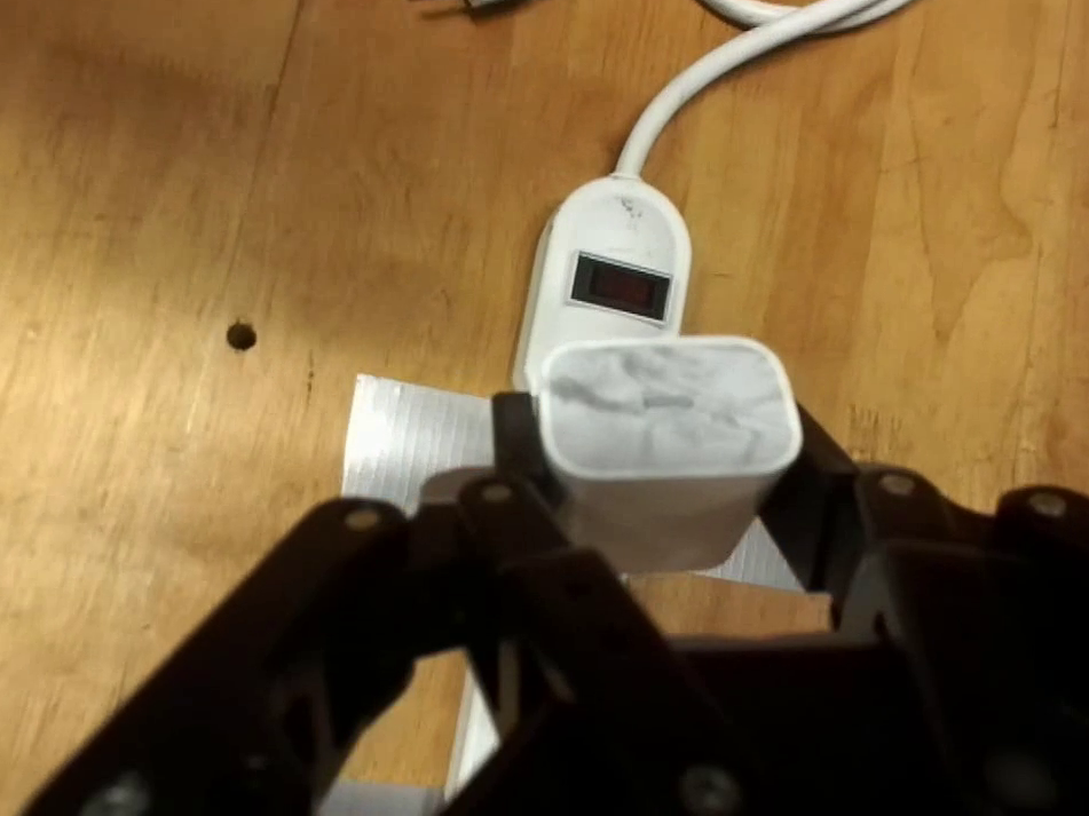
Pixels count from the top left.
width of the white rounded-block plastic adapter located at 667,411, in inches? 1.7 inches
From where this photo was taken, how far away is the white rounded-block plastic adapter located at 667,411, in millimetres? 140 millimetres
